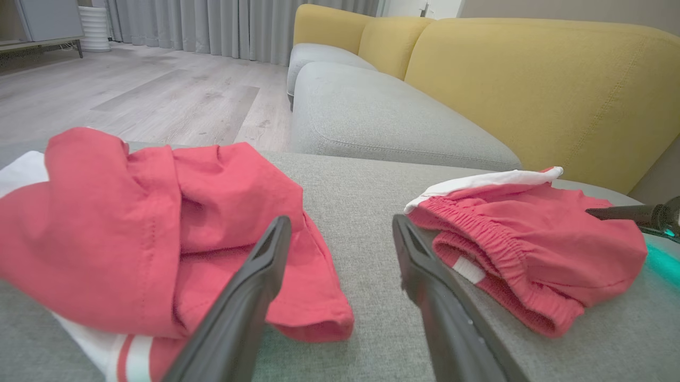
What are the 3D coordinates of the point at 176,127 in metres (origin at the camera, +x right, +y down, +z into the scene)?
(-0.776, -0.358, 1.213)

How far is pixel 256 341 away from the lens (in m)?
0.068

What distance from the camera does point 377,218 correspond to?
23.2 cm

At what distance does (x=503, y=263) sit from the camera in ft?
0.511

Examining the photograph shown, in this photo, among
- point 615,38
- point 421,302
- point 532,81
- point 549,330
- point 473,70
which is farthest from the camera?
point 473,70

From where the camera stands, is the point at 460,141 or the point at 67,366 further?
the point at 460,141

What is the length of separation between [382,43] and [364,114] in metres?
1.520

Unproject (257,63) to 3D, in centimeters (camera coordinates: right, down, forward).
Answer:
(-95.6, -162.8, 298.5)

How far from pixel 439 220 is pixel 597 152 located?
2.149 feet

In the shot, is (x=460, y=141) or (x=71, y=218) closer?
(x=71, y=218)

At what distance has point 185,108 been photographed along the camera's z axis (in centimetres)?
143.4

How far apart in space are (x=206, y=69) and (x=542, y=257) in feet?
9.254

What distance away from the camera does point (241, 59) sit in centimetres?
305.2

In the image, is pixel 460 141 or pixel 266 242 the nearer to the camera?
pixel 266 242

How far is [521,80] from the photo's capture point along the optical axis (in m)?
0.718

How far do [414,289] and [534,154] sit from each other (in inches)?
30.26

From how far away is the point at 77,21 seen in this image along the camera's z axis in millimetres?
1855

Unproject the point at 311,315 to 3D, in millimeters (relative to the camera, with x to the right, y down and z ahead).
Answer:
(-14, 53, 122)

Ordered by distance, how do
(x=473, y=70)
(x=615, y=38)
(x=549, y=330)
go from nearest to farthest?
(x=549, y=330), (x=615, y=38), (x=473, y=70)

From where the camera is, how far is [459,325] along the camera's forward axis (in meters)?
0.061

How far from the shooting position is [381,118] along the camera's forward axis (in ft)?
1.993

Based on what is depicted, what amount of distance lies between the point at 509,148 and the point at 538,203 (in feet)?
1.592

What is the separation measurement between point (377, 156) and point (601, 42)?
0.570 m
